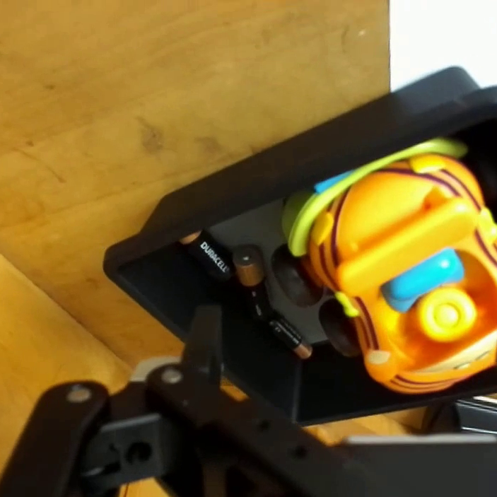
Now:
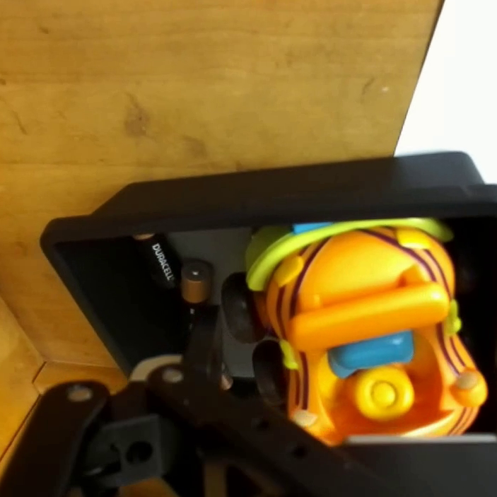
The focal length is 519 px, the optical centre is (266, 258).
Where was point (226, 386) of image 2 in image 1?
[307, 353]
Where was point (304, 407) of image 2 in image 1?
[376, 348]
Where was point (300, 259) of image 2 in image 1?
[329, 214]
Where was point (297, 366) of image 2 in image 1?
[358, 312]
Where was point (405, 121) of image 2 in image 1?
[390, 56]
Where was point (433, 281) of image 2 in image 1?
[456, 196]
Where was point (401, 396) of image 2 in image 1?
[463, 313]
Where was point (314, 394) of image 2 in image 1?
[381, 334]
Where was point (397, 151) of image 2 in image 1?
[393, 86]
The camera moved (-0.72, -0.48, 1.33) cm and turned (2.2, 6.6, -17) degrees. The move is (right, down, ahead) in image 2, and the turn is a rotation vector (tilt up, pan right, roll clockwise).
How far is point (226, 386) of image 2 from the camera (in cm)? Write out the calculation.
Same point in image 1: (307, 353)
Lens distortion: small
Corrected for the turn = (307, 353) rotated by (-2.2, -6.6, 17) degrees = (215, 373)
Parallax in y = 373 − 386 = -13 px
Pixels from centre = 373 − 258 = 115 px
Depth = (focal length × move down − pixels from centre × move ahead) / parallax = (519 × (-0.48) − 115 × 1.33) / (-13) = (-249.12 − 152.95) / (-13) = -402.07 / (-13) = 30.9 cm
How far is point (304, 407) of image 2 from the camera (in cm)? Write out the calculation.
Same point in image 1: (376, 348)
Lens distortion: small
Corrected for the turn = (376, 348) rotated by (-2.2, -6.6, 17) degrees = (283, 386)
Parallax in x = 283 − 304 = -21 px
Pixels from centre = 283 − 266 = 17 px
Depth = (focal length × move right − pixels from centre × move ahead) / parallax = (519 × (-0.72) − 17 × 1.33) / (-21) = (-373.68 − 22.61) / (-21) = -396.29 / (-21) = 18.9 cm
